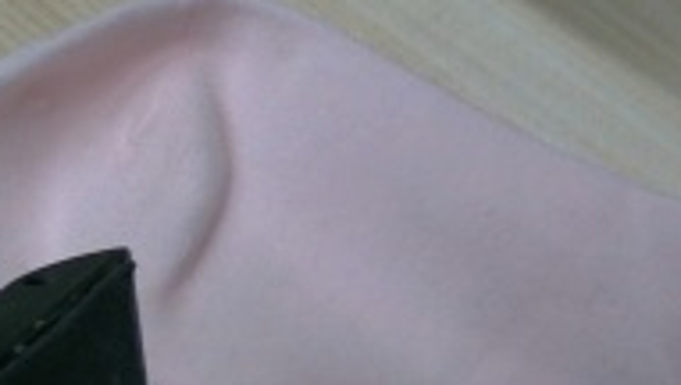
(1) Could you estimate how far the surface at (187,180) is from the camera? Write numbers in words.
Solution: Sixteen centimetres.
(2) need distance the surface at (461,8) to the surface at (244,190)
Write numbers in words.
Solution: Six centimetres.
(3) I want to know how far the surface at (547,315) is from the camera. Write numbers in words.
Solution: Fourteen centimetres.
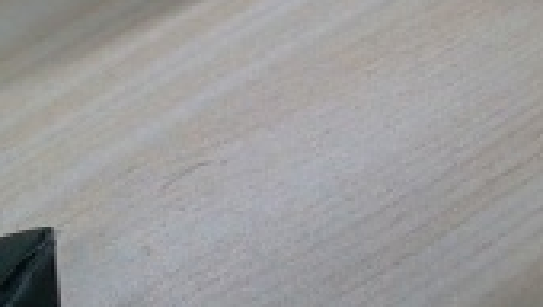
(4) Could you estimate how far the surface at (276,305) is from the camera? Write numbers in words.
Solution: Eleven centimetres.
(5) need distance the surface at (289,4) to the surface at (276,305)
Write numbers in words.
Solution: Six centimetres.
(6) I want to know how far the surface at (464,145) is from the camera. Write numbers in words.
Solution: Twelve centimetres.
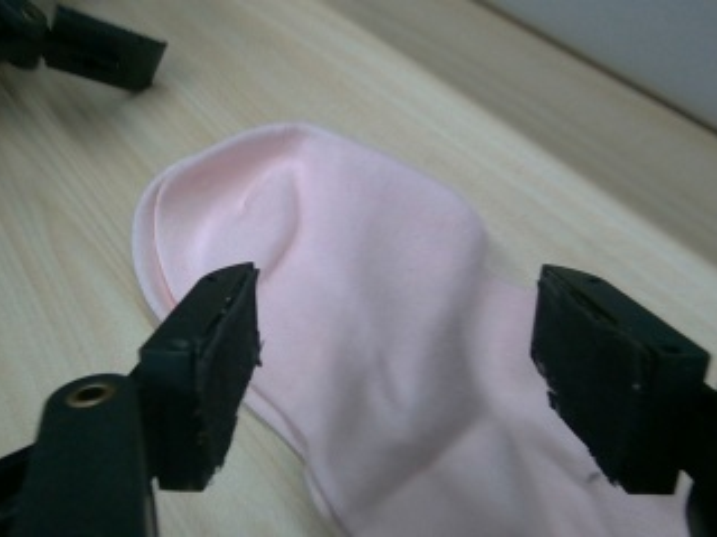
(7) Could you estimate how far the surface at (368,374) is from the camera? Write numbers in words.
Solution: Fourteen centimetres.
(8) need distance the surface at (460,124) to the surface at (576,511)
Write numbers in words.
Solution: Thirteen centimetres.
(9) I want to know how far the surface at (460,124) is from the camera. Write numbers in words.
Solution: Eighteen centimetres.
